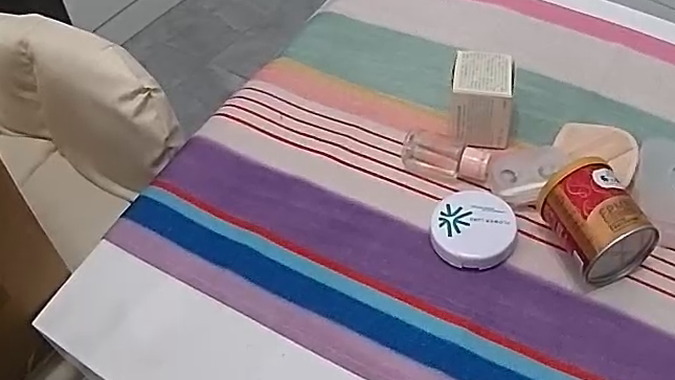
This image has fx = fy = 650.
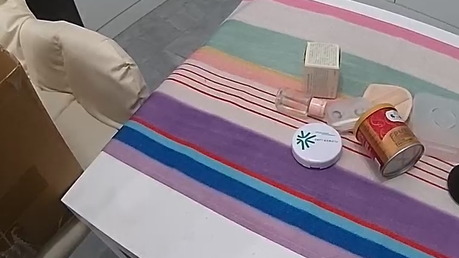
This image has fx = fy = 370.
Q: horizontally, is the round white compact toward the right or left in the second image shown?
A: right
